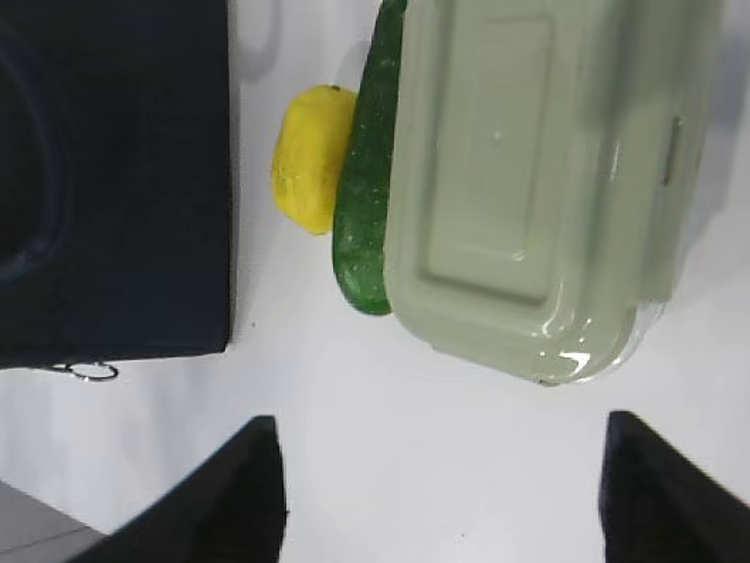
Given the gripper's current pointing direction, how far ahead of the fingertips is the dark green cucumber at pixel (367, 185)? ~185 millimetres
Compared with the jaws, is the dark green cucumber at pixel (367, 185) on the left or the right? Left
